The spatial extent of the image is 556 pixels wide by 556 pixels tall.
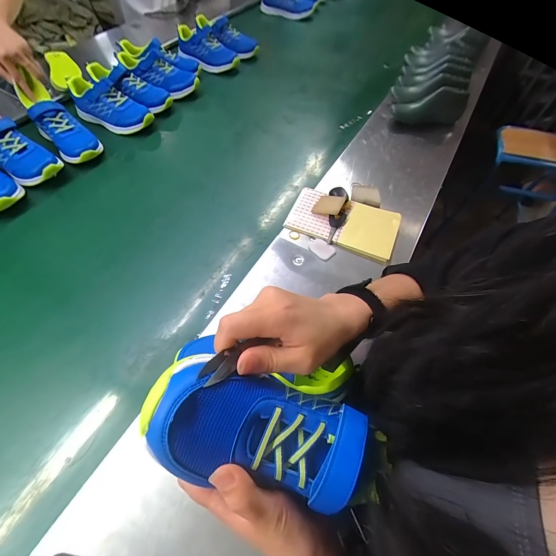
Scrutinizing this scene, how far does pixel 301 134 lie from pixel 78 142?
0.56 metres

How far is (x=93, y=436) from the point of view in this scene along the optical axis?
0.38 m

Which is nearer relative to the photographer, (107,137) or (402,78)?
(107,137)

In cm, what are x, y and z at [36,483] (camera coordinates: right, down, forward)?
(-30.8, 26.2, 35.1)

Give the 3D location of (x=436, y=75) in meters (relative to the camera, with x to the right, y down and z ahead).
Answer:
(0.435, -0.556, 0.757)

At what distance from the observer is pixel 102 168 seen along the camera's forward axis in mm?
682

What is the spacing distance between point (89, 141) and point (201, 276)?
0.45 meters

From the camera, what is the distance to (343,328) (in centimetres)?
24.9

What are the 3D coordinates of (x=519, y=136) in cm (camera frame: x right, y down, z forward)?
(95.4, -56.0, 108.9)

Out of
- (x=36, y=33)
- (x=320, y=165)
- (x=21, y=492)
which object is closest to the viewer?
(x=21, y=492)

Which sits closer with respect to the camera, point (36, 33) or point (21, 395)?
point (21, 395)

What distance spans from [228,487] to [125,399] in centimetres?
30.5

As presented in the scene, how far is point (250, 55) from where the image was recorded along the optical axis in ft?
3.11

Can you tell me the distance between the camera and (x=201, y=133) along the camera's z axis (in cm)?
71.9

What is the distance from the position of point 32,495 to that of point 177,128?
772 millimetres

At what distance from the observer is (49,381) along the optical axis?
1.355 ft

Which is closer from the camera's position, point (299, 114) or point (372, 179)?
point (372, 179)

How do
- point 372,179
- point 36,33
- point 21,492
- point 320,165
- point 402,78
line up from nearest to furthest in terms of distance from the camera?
point 21,492 → point 372,179 → point 320,165 → point 402,78 → point 36,33

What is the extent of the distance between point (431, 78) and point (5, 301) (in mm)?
1120

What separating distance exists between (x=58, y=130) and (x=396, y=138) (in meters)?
0.81

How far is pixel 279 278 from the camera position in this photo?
1.623 feet

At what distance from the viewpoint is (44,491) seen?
346mm

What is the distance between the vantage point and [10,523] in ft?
1.08
